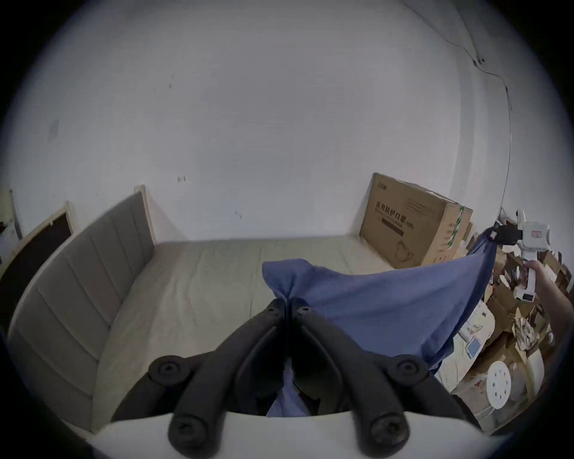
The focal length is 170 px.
From the camera's point of view, is the beige mattress at pixel [198, 280] or the spot at pixel [359, 208] farther away? spot at pixel [359, 208]
How far is the spot at pixel [397, 174] from me, looking through this camera in meters? Number only. 1.117
I'm checking: the spot at pixel [368, 168] further than 0.6 m from the camera? Answer yes or no. yes
